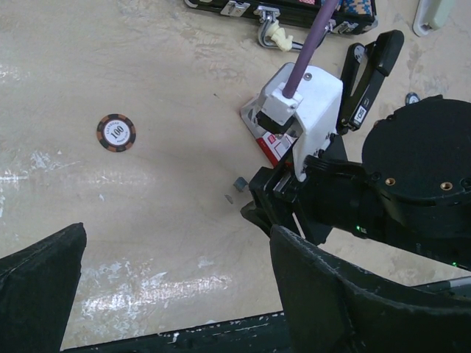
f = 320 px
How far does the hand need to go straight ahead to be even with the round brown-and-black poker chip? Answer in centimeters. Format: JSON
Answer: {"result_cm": 18}
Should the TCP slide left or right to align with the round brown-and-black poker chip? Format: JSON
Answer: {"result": "left"}
